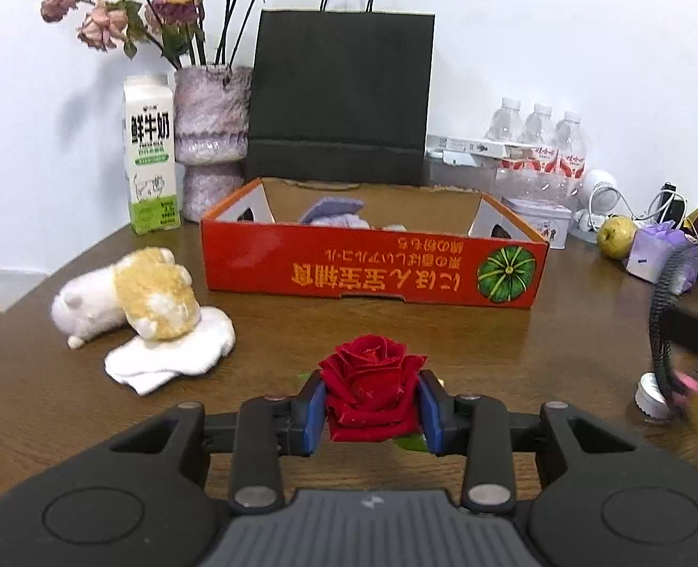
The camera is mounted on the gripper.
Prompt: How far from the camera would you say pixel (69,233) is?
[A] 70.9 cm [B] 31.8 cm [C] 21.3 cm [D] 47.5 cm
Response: A

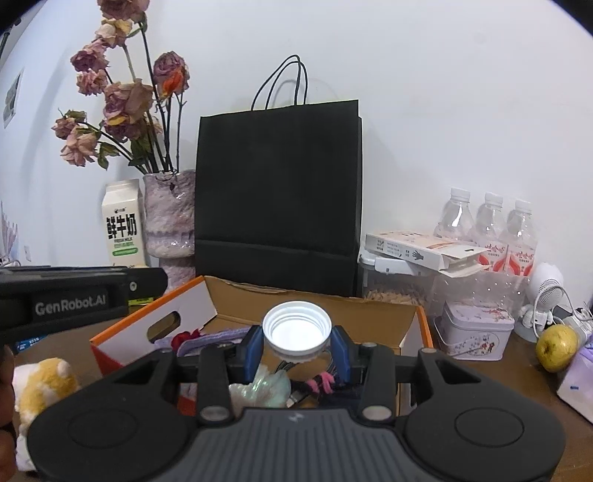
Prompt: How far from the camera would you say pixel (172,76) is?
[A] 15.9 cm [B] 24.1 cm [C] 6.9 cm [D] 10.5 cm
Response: B

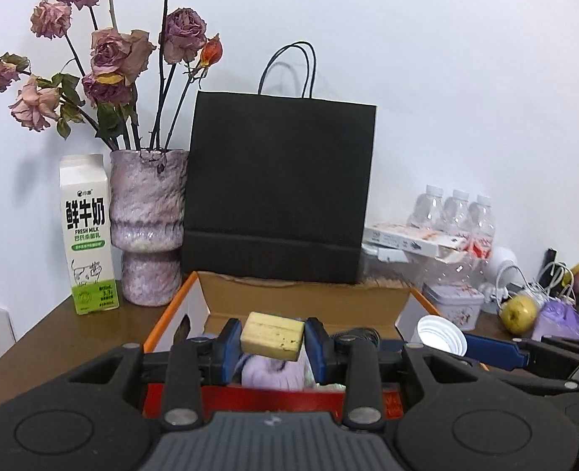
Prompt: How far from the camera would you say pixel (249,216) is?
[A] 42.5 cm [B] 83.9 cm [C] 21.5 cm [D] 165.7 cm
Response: A

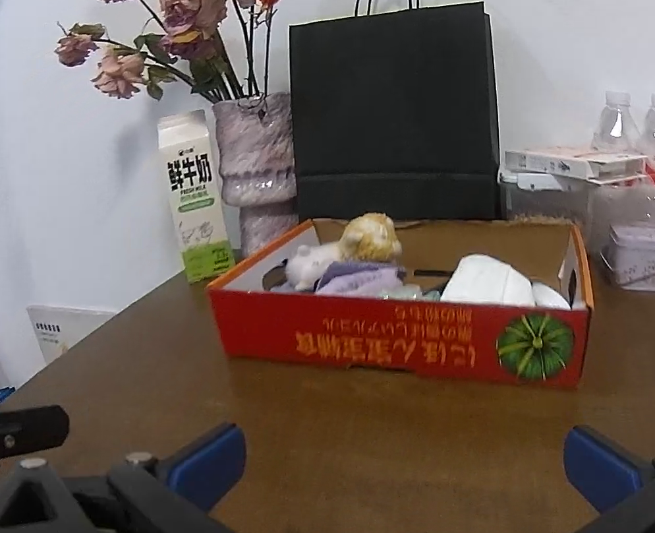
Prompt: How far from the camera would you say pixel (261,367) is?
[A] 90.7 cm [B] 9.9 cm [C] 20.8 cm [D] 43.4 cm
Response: D

